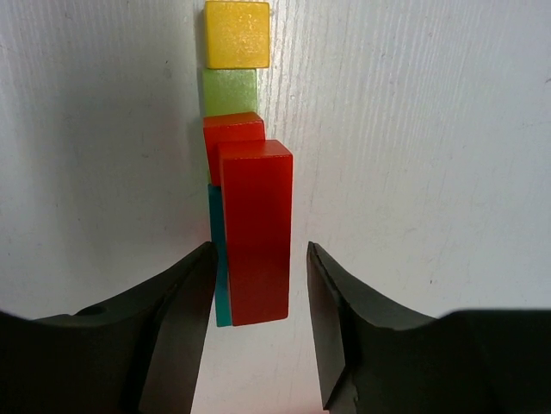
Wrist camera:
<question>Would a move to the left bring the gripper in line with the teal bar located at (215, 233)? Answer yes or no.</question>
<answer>yes</answer>
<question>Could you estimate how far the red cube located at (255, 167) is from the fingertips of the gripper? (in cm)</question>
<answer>4.4 cm</answer>
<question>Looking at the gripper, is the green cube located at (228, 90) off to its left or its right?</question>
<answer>left</answer>
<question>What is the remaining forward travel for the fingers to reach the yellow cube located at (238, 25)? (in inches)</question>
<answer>2.4 in</answer>
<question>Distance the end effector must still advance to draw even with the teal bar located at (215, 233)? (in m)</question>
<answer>0.007 m</answer>
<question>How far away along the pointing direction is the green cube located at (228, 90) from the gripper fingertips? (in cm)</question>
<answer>5.7 cm</answer>
